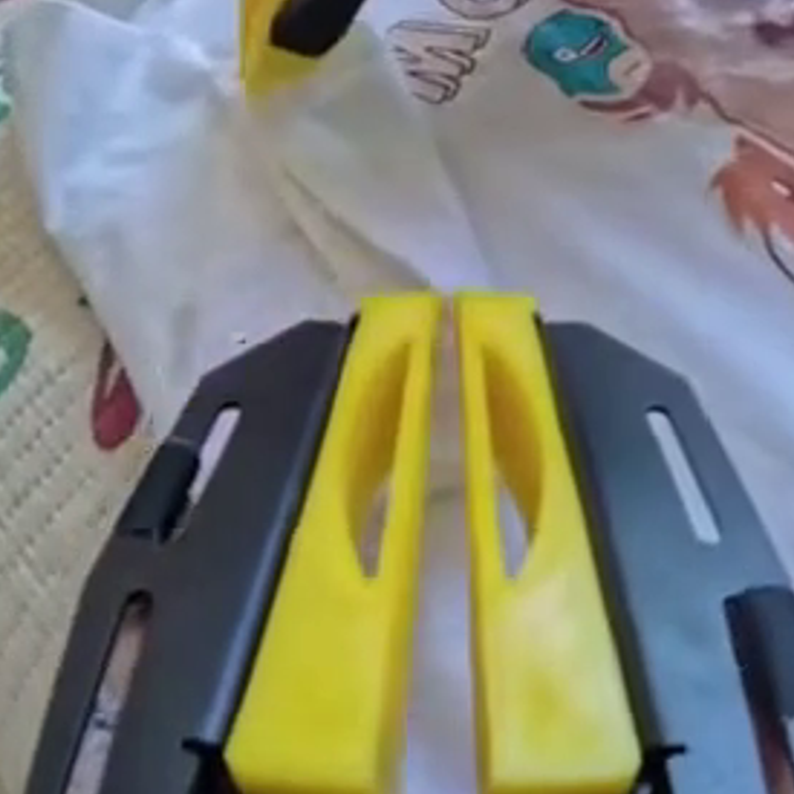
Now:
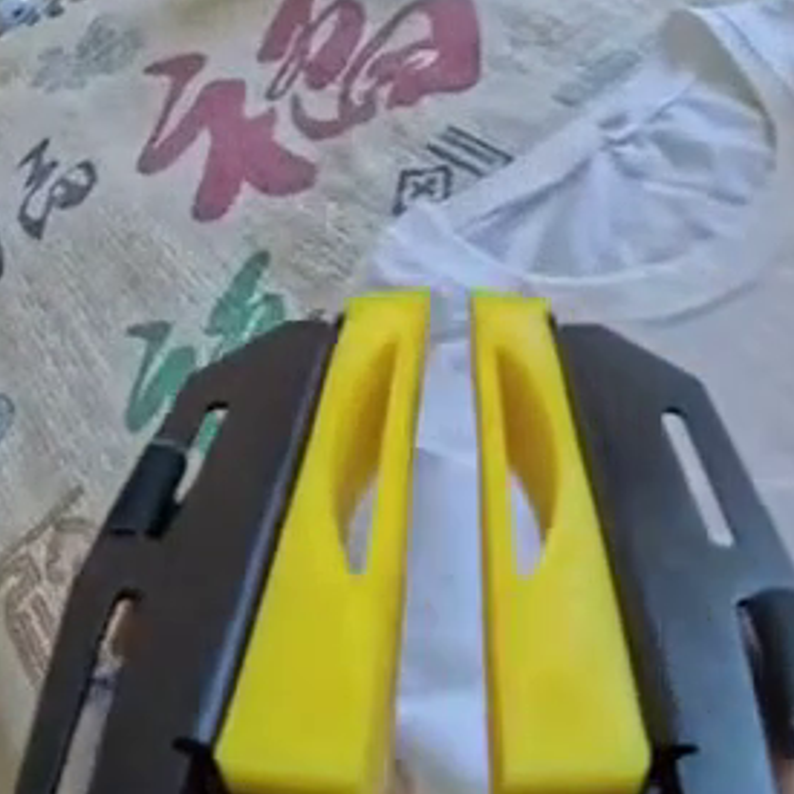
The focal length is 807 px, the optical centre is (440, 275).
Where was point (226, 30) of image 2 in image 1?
out of view
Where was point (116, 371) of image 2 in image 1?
out of view
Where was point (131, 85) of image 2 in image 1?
out of view
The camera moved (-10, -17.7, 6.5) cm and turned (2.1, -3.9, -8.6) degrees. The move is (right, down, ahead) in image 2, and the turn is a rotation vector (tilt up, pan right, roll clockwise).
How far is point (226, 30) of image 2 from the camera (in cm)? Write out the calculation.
Same point in image 1: out of view, so can't triangulate
Depth: about 58.4 cm
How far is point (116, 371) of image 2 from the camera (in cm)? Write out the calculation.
Same point in image 1: out of view, so can't triangulate
Depth: about 38.9 cm
